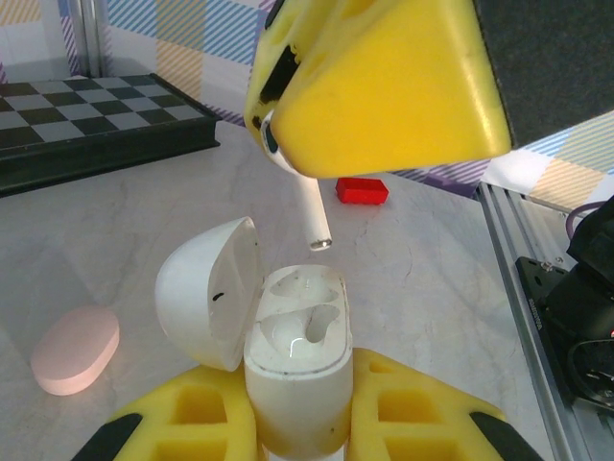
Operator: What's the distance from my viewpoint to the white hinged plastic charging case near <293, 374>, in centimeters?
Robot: 6.0 cm
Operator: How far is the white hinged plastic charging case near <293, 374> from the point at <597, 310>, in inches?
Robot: 16.1 in
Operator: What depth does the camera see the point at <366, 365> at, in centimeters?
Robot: 7.7 cm
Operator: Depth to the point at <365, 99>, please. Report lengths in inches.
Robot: 2.5 in
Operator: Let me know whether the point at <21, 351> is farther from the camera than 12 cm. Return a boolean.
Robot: true
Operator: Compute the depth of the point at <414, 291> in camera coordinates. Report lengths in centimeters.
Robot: 39.4 cm
